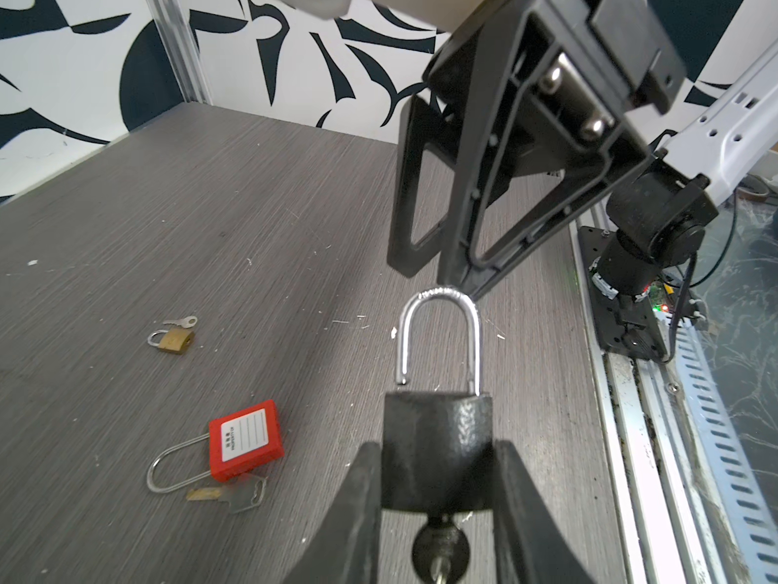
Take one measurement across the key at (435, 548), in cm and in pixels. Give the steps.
Real size ≈ 1.6 cm
Edges: (412, 548), (469, 548)
Apparent size = 469 − 412 = 57 px
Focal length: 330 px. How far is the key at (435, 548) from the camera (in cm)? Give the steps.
Depth = focal length × real size ÷ apparent size = 330 × 1.6 ÷ 57 = 9.3 cm
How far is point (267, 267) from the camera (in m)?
0.383
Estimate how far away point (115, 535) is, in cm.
21.7
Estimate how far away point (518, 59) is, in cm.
9.9
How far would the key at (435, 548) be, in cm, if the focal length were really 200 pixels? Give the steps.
Depth = focal length × real size ÷ apparent size = 200 × 1.6 ÷ 57 = 5.6 cm
